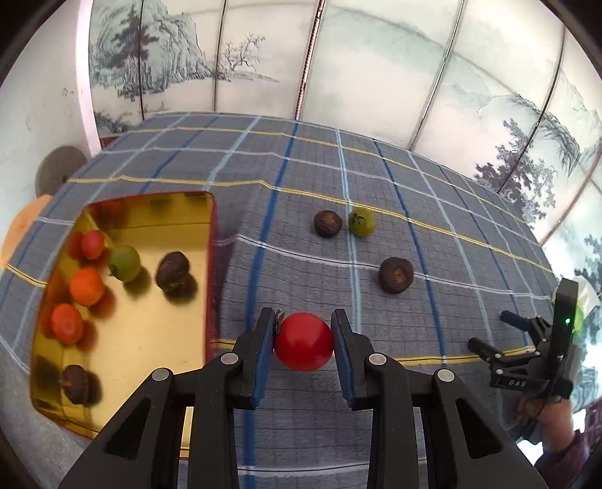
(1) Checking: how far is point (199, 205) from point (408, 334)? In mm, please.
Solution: I'd say 260 millimeters.
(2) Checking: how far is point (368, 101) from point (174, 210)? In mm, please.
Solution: I'd say 834 millimeters.
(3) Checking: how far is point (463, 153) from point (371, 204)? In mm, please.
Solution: I'd say 796 millimeters.
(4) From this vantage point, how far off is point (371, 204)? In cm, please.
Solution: 34.0 centimeters.
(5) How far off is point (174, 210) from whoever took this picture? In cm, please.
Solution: The camera is 22.6 centimeters from point (174, 210).
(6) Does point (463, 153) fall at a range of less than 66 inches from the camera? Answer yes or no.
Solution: Yes.
